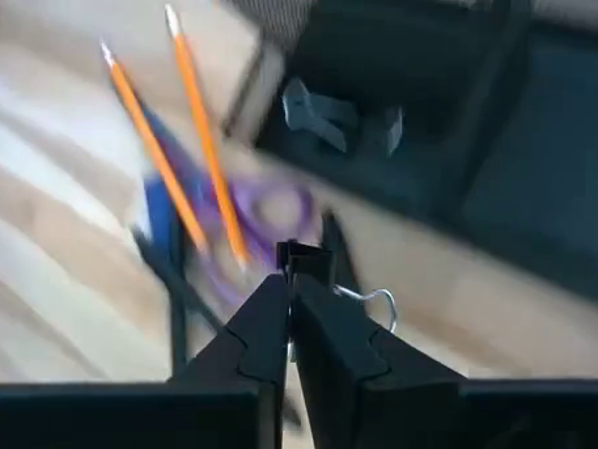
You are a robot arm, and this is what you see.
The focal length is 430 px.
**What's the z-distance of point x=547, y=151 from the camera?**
19.5cm

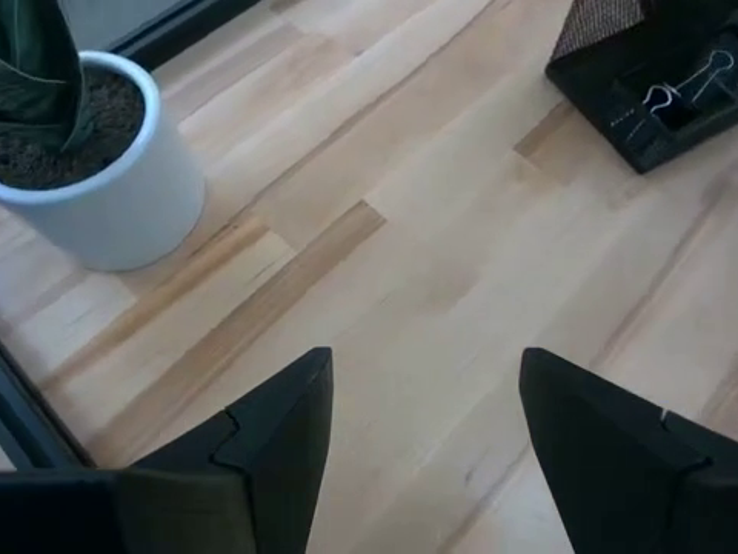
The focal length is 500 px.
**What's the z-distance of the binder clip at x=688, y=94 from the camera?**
29.7cm

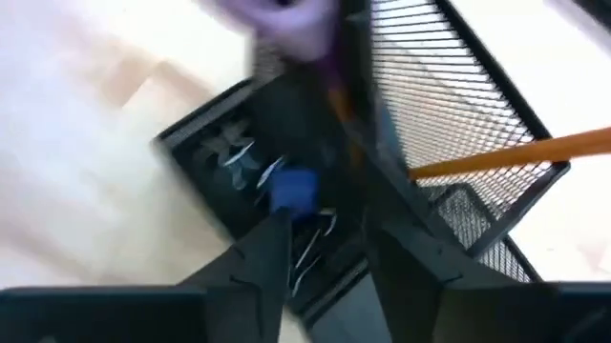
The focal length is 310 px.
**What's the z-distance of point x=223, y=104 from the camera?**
16.0cm

